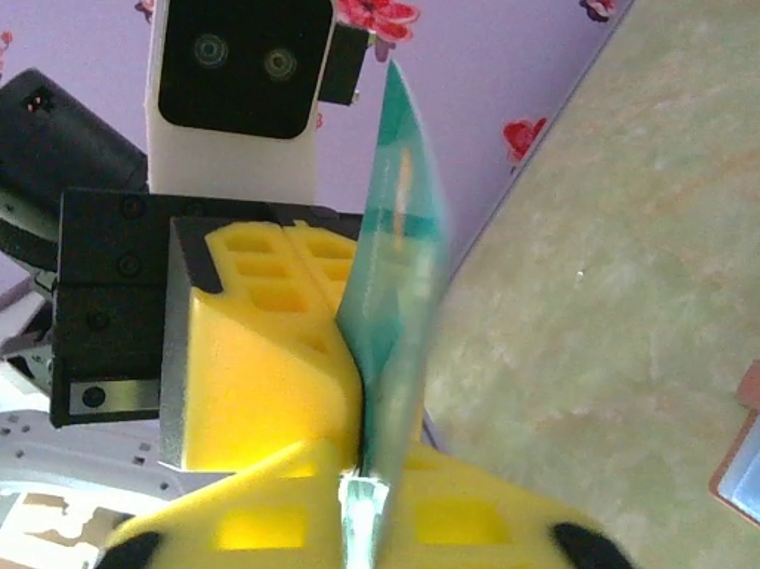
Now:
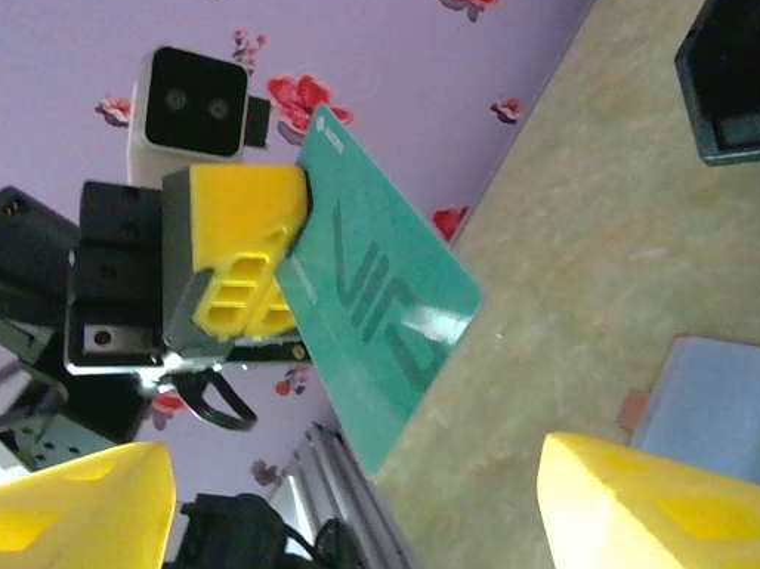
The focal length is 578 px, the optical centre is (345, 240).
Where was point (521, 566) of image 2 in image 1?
hidden
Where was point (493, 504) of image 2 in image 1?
[566, 464]
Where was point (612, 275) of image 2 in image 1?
[734, 213]
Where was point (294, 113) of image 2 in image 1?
[353, 9]
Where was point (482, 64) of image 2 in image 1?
out of view
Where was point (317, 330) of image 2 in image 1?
moved
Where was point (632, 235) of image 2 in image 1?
out of view
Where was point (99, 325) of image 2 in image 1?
moved
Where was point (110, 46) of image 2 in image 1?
out of view
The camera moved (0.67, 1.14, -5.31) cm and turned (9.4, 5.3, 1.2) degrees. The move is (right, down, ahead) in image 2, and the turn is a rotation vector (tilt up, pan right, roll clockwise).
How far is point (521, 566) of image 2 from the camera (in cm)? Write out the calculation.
Same point in image 1: hidden, so can't triangulate
Estimated depth ≈ 33.6 cm
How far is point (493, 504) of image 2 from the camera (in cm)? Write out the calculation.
Same point in image 1: (566, 464)
Lens distortion: small
With the camera's turn undone = (566, 464) rotated by (-9.4, -5.3, -1.2) degrees = (527, 567)
Parallax in y = 567 - 504 = 63 px
Pixels from centre = 567 - 240 = 327 px
Depth = (focal length * move down - pixels from centre * move ahead) / parallax = (578 * 1.14 - 327 * (-5.31)) / 63 = (658.92 - (-1736.37)) / 63 = 2395.29 / 63 = 38.0 cm
